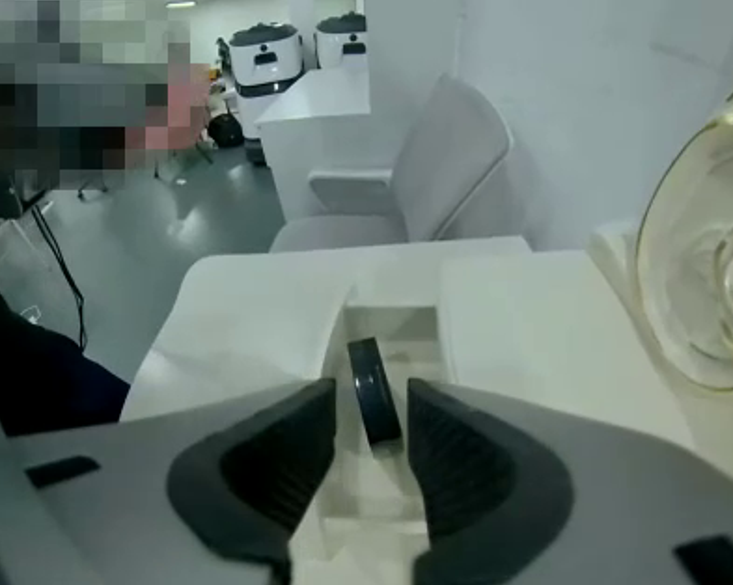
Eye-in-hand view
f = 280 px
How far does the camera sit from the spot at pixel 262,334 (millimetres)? Looks like 269mm.
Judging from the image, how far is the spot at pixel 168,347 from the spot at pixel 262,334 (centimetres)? Around 10.9cm, point to point.
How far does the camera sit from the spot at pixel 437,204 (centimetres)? It's roughly 49.4cm from the lens.
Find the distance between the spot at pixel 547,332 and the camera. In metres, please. The depth is 0.168m.
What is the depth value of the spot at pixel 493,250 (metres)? Its depth is about 0.338m.
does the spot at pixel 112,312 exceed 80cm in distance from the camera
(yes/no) Yes.
